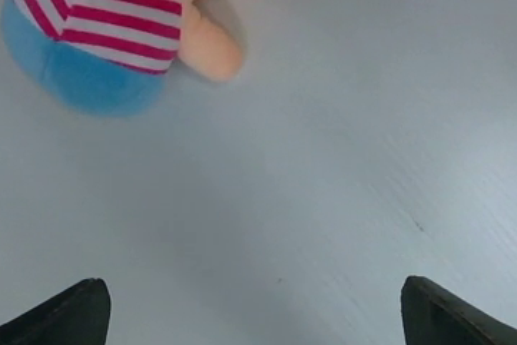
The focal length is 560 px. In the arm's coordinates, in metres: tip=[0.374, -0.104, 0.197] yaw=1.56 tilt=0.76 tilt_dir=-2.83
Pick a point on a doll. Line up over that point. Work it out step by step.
Doll: pixel (100, 13)
Going straight down, the gripper lands at: (345, 207)
Offset right in the picture ≈ -0.105 m
Offset up in the picture ≈ 0.098 m
Picture right, in the arm's axes = (cos(yaw), sin(yaw)) = (cos(1.56), sin(1.56)) = (0.011, 1.000)
Picture up, in the arm's axes = (-sin(yaw), cos(yaw)) = (-1.000, 0.011)
Move = offset right · picture right + offset up · picture up = -0.105 · (0.011, 1.000) + 0.098 · (-1.000, 0.011) = (-0.099, -0.104) m
Target = tip + move = (0.374, -0.104) + (-0.099, -0.104) = (0.275, -0.208) m
Distance to move = √((-0.099)² + (-0.104)²) = 0.144 m
Lined up to begin with (within 0.02 m)? 0.144 ≥ 0.02, so no
